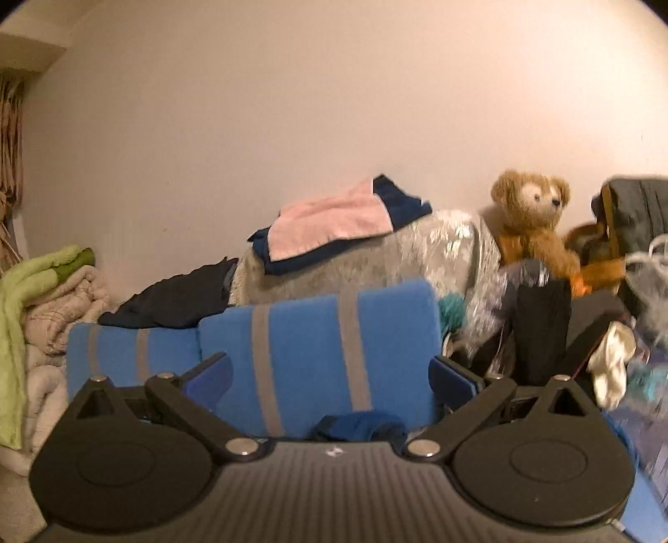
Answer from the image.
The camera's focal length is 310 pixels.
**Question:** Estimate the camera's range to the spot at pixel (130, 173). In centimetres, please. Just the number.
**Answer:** 94.0

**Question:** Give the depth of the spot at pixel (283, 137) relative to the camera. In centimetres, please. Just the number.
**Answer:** 87.1

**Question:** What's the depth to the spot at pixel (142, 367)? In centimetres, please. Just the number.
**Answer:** 72.7

